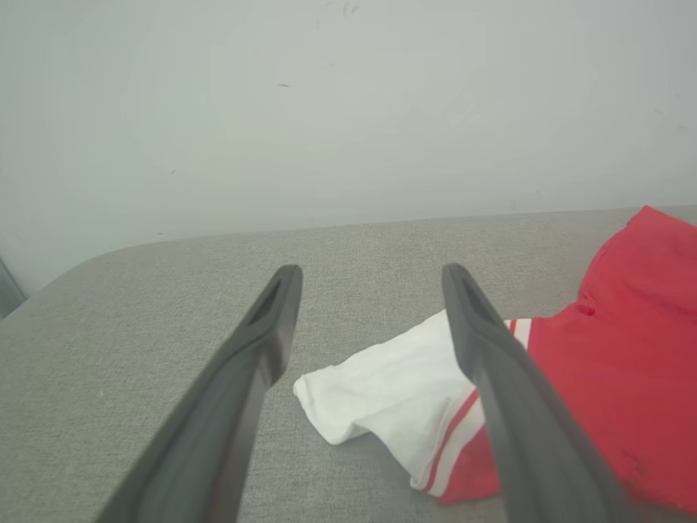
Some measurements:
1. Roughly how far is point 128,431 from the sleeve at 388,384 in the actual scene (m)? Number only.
0.167
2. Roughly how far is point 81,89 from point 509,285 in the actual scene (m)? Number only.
0.673
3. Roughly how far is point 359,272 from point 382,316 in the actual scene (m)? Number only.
0.075
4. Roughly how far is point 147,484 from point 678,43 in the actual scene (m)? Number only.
0.773
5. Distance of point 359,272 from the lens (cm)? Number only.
35.9
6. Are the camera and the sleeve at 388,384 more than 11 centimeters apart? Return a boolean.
True
